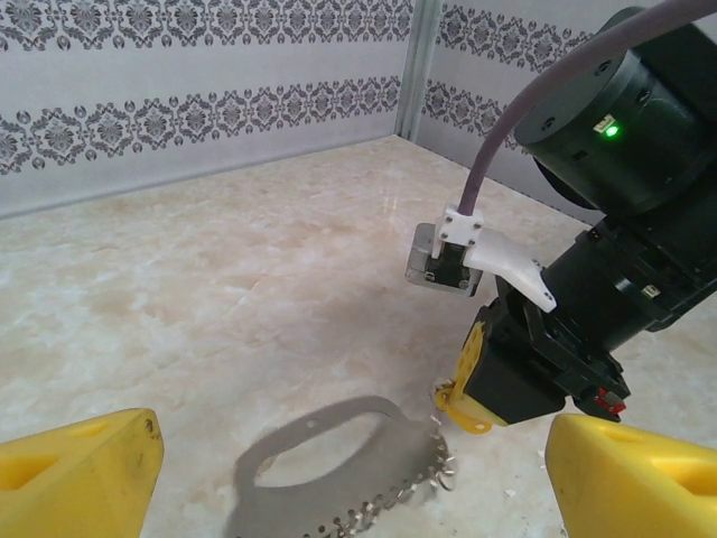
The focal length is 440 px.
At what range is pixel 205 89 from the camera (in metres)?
0.63

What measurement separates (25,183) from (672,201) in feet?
2.12

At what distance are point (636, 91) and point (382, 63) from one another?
0.75 m

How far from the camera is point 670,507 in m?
0.06

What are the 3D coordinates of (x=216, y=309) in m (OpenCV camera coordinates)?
(-0.130, 0.036, 0.426)

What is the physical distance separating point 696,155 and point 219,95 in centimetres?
62.0

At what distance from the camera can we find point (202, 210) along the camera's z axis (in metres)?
0.57

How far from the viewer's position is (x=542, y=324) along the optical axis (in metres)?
0.22

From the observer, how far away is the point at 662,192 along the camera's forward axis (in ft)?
0.61

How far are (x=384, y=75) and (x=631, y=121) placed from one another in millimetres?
757

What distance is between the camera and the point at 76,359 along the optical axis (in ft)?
1.18

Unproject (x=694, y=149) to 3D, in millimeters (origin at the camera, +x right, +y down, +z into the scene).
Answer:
(138, -50, 176)

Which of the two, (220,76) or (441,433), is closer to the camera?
(441,433)

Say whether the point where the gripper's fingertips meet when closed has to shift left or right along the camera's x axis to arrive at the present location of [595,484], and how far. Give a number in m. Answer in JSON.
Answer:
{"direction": "right", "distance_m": 0.043}

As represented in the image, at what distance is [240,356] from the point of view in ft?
1.26

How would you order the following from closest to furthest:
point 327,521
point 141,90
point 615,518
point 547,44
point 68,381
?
point 615,518, point 327,521, point 68,381, point 141,90, point 547,44

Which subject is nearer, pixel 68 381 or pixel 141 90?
pixel 68 381

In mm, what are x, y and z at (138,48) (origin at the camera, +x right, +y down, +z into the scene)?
(-268, -283, 550)

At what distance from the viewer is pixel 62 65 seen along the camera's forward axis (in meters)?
0.51

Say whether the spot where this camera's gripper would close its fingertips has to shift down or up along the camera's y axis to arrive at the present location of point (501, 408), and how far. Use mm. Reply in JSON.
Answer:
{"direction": "down", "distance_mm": 47}

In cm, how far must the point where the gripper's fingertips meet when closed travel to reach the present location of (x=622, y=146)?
16.0

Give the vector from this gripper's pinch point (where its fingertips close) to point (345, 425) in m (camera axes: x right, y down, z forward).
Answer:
(-0.005, 0.084, 0.246)

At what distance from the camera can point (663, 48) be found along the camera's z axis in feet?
0.54

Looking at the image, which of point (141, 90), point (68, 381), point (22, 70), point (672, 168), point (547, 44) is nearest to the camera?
point (672, 168)

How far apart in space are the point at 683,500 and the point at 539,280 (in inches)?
7.31

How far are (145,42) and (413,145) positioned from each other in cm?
49.4

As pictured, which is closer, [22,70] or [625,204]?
[625,204]
